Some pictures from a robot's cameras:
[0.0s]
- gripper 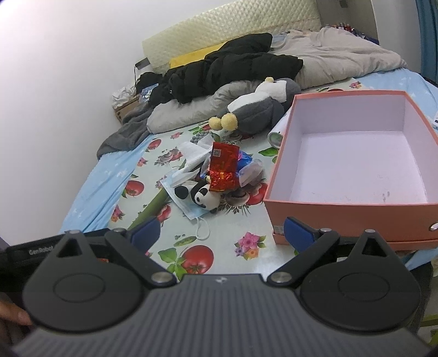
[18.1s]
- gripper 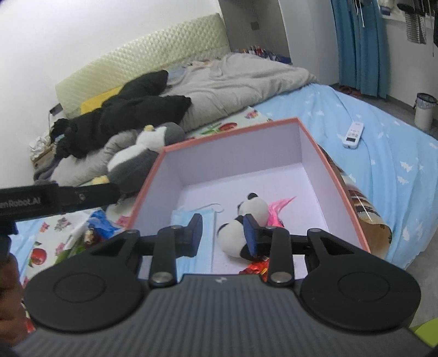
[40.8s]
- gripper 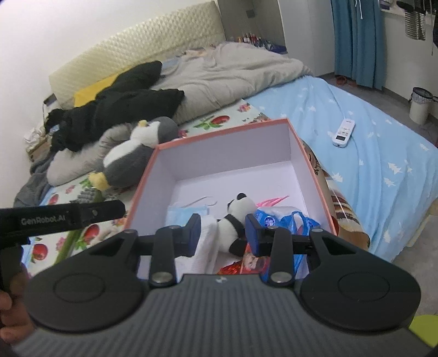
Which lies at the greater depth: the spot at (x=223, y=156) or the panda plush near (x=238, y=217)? spot at (x=223, y=156)
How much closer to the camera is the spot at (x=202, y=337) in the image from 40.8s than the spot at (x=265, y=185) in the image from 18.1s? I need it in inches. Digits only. 15.6
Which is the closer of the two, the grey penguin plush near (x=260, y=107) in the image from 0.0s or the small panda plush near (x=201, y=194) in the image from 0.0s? small panda plush
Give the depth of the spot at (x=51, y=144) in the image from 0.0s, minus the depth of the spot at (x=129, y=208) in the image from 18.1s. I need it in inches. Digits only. 25.3
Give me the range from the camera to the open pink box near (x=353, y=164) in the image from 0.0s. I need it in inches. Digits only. 14.9
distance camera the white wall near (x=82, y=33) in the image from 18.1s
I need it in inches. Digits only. 50.7
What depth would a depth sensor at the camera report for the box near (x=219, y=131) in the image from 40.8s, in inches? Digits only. 17.0
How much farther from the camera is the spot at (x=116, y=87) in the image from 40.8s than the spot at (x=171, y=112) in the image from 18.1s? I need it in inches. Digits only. 5.9
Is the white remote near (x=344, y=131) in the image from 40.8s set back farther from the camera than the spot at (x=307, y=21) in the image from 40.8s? no
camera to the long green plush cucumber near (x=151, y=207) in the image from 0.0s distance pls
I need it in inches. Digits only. 19.6
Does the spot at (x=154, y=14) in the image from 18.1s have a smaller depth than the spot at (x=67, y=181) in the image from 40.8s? no
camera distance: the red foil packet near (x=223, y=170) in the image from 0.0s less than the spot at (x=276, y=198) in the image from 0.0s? no
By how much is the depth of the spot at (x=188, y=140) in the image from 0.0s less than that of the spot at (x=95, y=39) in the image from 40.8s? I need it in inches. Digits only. 25.1
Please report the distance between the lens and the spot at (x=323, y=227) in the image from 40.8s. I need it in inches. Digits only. 9.9
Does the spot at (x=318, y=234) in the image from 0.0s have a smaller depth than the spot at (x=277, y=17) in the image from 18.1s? yes
